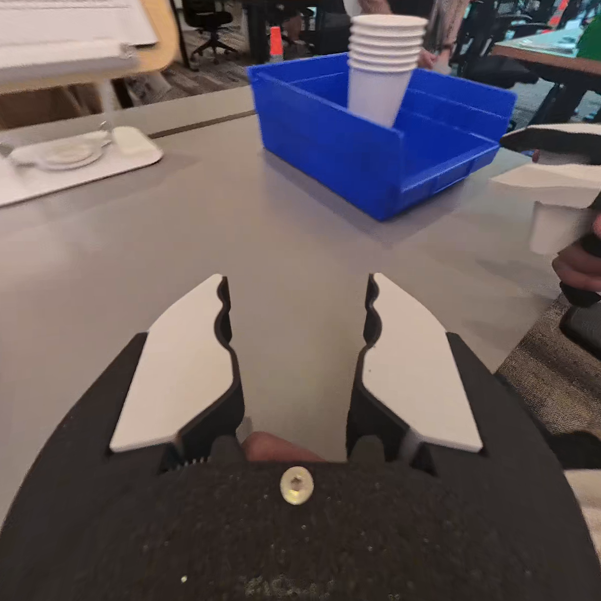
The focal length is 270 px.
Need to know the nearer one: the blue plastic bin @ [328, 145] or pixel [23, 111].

the blue plastic bin @ [328, 145]

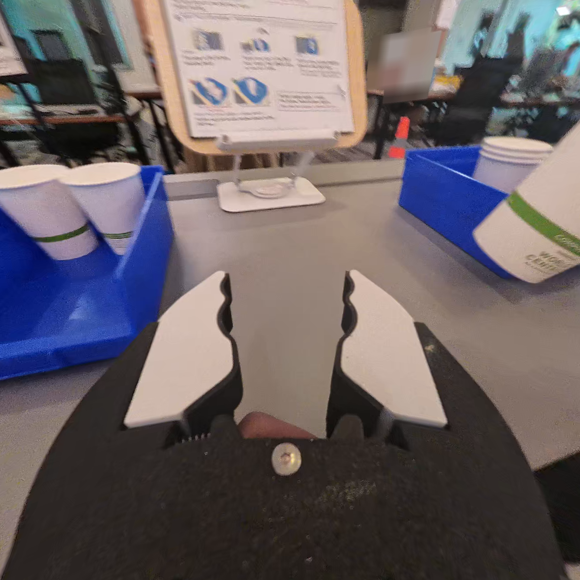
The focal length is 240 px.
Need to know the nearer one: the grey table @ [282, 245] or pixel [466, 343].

pixel [466, 343]

